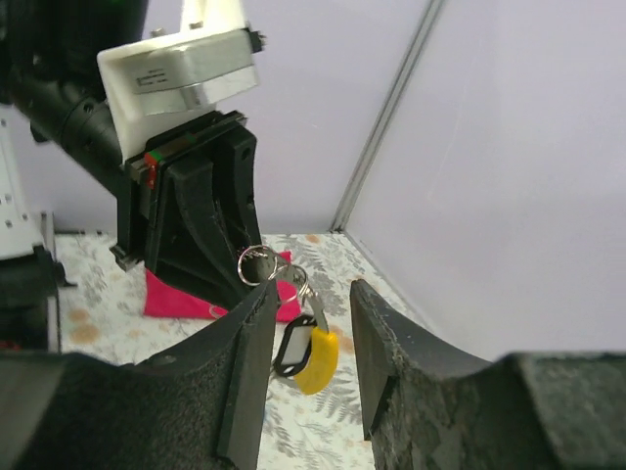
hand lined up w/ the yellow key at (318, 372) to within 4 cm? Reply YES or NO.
NO

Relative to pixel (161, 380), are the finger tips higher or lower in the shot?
higher

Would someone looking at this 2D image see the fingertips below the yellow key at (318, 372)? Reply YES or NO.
NO

